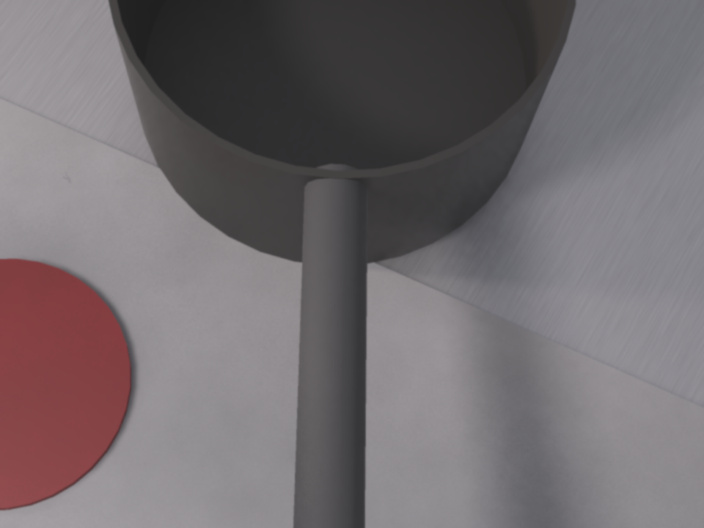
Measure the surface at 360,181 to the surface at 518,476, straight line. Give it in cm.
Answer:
13.9 centimeters
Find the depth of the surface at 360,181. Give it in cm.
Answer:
51.9 centimeters
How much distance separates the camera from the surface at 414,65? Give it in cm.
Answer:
63.2 centimeters
